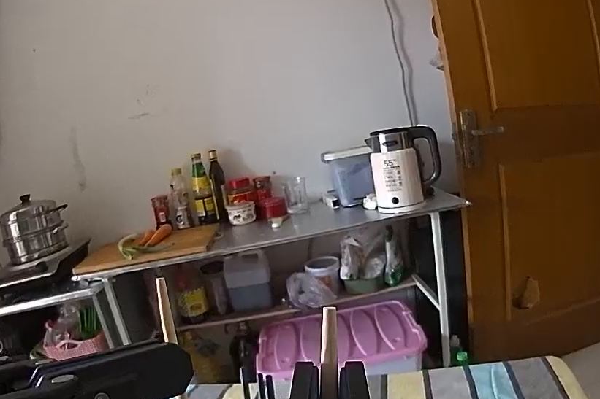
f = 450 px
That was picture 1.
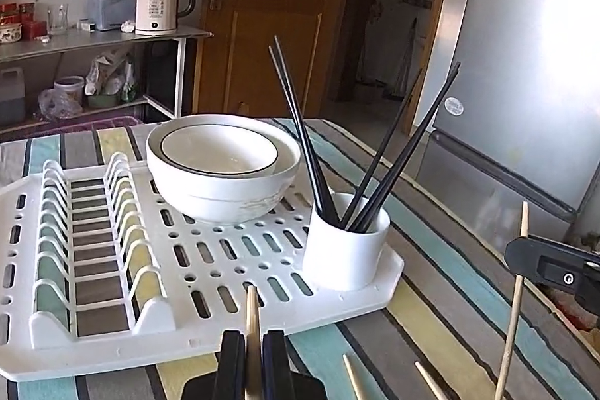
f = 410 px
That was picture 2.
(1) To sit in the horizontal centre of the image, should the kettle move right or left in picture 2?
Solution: Right
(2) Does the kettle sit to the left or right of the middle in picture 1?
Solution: Right
